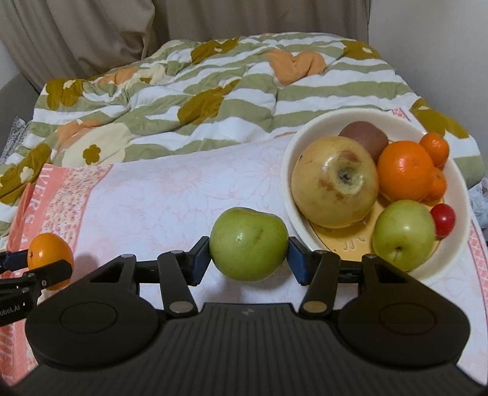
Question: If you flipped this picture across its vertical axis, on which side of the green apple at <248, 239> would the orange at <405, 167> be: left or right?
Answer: Left.

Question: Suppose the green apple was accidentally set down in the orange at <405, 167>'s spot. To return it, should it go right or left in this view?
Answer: Left.

